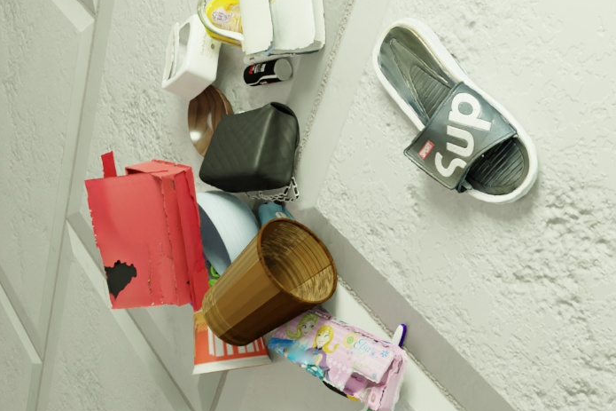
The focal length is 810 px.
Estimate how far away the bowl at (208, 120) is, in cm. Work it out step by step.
Edges: (223, 93), (191, 141)
Actual span ≈ 9.2 cm
Span in the image = sqrt((223 - 191)^2 + (141 - 93)^2) = 58 px
Distance = focal length * actual span / span in the image = 810 * 9.2 / 58 = 128.5 cm
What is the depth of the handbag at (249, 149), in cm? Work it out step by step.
Edges: (203, 155), (296, 155)
Actual span ≈ 13.6 cm
Span in the image = 296 - 203 = 93 px
Distance = focal length * actual span / span in the image = 810 * 13.6 / 93 = 118.5 cm
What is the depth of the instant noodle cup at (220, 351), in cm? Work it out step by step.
Edges: (193, 360), (271, 361)
Actual span ≈ 12.4 cm
Span in the image = sqrt((271 - 193)^2 + (361 - 360)^2) = 78 px
Distance = focal length * actual span / span in the image = 810 * 12.4 / 78 = 128.8 cm
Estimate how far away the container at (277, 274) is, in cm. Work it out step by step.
Edges: (203, 317), (328, 248)
Actual span ≈ 20.0 cm
Span in the image = sqrt((328 - 203)^2 + (317 - 248)^2) = 143 px
Distance = focal length * actual span / span in the image = 810 * 20.0 / 143 = 113.3 cm
